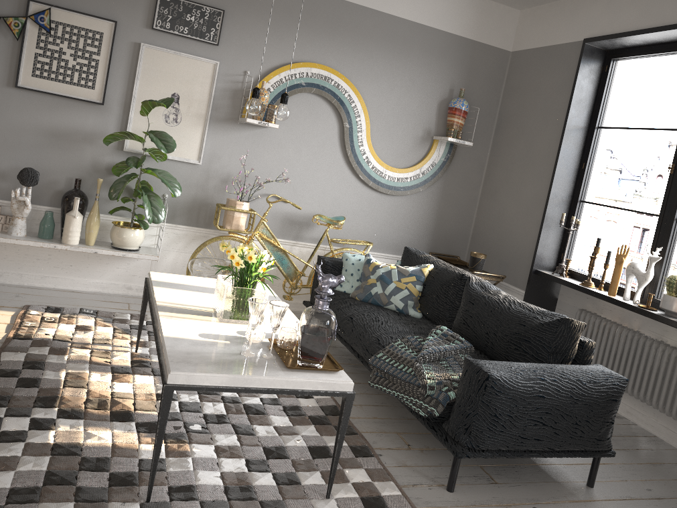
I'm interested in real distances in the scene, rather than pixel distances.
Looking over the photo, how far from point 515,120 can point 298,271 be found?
2333mm

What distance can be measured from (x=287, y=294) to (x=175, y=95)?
73.6 inches

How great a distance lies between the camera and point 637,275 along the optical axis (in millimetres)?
3924

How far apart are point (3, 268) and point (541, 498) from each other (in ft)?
12.5

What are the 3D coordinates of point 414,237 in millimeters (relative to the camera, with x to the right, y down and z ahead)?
(697, -151, 5414)

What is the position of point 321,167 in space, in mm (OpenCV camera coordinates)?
(-147, -731, 4956)

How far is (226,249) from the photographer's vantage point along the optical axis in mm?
2752

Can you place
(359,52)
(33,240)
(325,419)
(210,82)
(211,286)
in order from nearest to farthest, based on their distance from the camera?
(325,419), (211,286), (33,240), (210,82), (359,52)

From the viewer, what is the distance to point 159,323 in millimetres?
2593

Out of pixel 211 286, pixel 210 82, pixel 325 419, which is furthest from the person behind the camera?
pixel 210 82

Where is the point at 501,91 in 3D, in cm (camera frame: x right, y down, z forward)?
(152, -150, 540)

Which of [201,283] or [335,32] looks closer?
[201,283]

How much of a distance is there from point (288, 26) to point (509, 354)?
3.03 m

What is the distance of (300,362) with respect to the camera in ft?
7.89

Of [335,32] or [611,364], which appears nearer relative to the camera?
[611,364]

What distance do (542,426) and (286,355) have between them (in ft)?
3.94

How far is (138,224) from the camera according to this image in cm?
445

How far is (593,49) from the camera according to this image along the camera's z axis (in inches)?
176

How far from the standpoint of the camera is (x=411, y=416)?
3.44 meters

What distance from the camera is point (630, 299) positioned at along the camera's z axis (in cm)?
413

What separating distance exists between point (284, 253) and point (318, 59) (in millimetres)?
1603

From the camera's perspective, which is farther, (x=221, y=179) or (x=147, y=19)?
(x=221, y=179)

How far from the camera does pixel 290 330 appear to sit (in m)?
2.60
